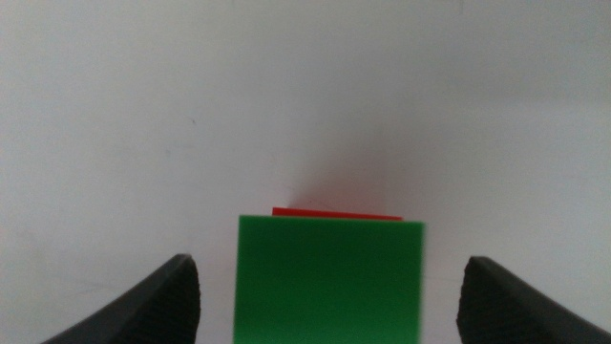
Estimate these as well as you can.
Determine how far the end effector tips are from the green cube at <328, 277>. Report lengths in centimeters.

Distance is 0.4cm.

